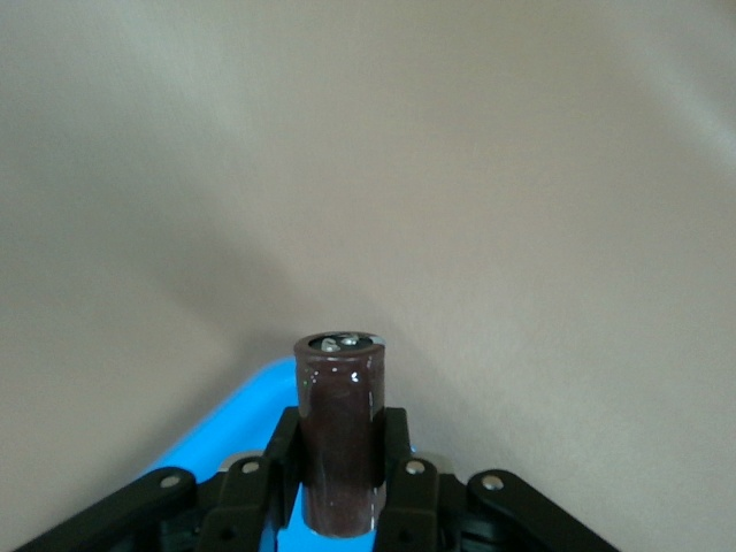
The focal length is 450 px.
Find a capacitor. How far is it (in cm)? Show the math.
Pixel: (338, 432)
Edges: (301, 434), (384, 434)
Apparent span = 384 - 301 = 83 px
Physical span ≈ 2.6 cm
Depth = focal length × physical span / apparent span = 450 × 2.6 / 83 = 14.1 cm
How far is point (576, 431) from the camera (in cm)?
29.7
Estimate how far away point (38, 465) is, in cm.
26.7
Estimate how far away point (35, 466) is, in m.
0.27
